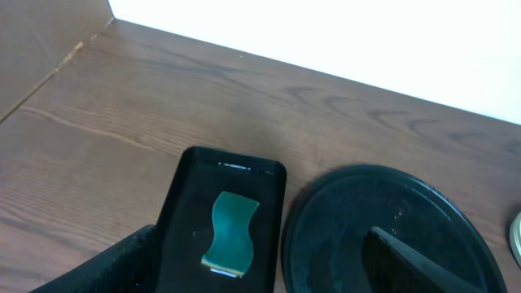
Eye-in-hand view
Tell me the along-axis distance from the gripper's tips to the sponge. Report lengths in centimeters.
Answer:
24.2
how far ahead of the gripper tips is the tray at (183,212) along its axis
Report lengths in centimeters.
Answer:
28.2
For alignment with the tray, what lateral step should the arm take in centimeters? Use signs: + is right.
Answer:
-13.5
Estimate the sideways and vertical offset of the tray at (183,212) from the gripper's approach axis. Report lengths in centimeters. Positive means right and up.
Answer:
[-13.5, -22.6]
